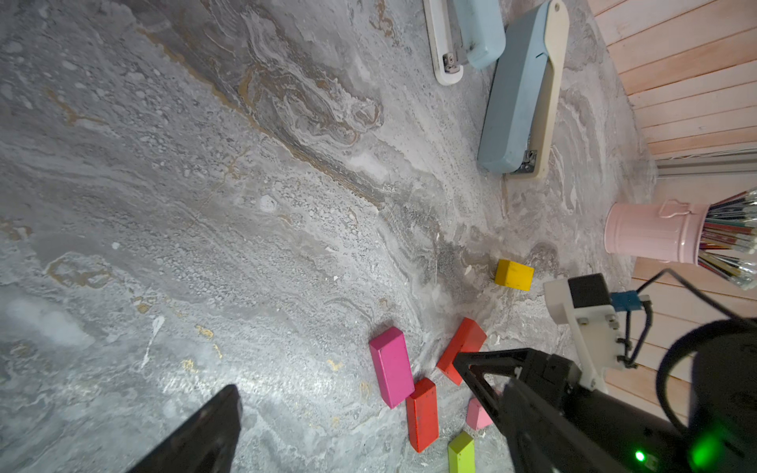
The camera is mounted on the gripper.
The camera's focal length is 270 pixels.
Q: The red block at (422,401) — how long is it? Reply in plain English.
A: I make the red block at (422,401) about 64 millimetres.
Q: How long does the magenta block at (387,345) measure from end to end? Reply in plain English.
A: 63 millimetres end to end.
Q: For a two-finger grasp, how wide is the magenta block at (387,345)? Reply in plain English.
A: My estimate is 31 millimetres.
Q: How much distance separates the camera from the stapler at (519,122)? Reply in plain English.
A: Estimated at 242 millimetres.
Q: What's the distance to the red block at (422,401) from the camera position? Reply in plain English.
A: The depth is 249 millimetres.
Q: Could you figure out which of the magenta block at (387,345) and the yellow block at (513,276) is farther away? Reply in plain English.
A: The yellow block.
